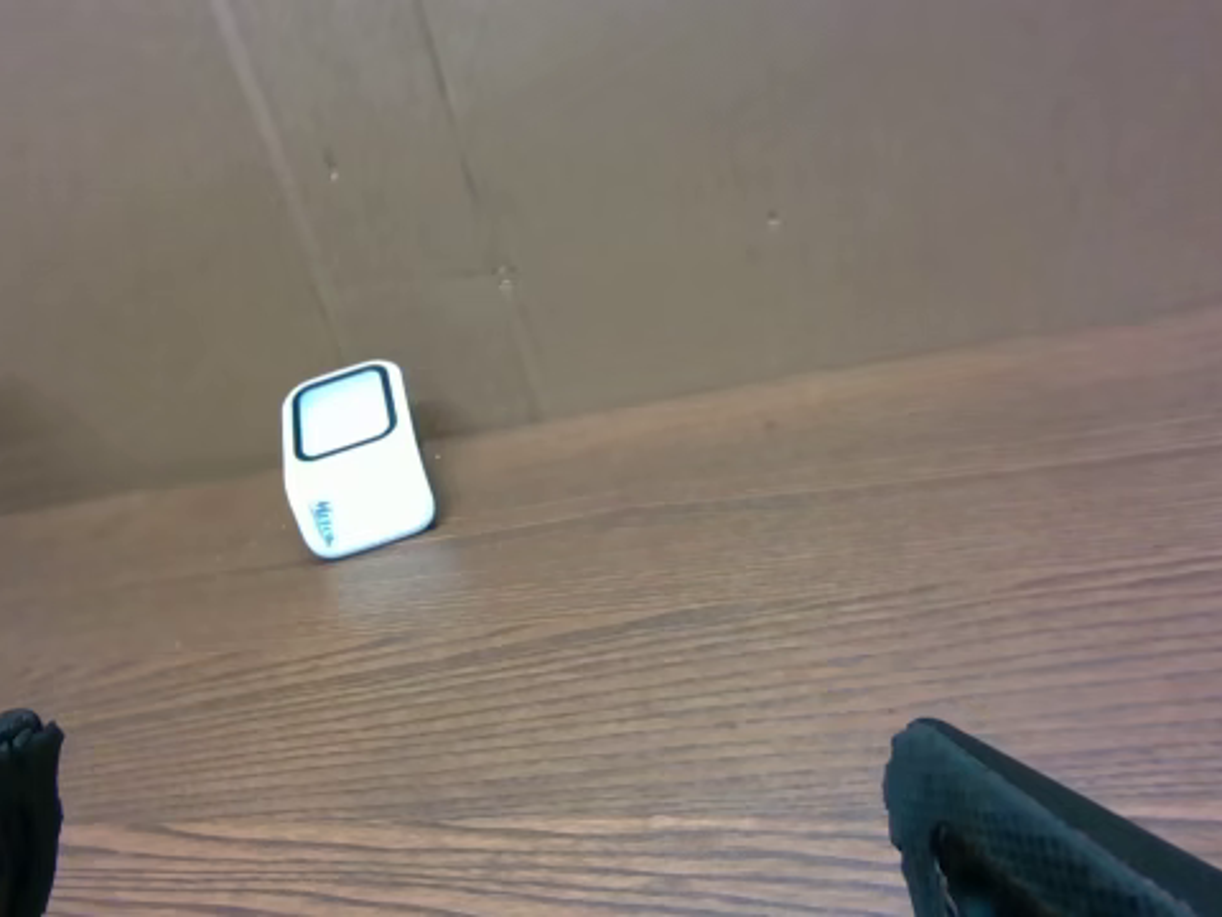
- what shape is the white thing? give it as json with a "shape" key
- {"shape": "rounded rectangle"}
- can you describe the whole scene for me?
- a small white object with rounded corners and a dark-outlined square on its face sits on a brown wood-grain surface, up against a plain brownish panel. dark gripper fingers poke in at the bottom left and bottom right corners. the rest of the surface looks empty.
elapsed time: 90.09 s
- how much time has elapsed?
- 90.09 s
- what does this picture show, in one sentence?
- a small white device-like object resting on a brown wood-grain surface next to a brownish panel, with dark gripper tips at the bottom edges.
- What's the grasp width for the object at <355, 459>? Reply in plain English.
- About 91 mm across.
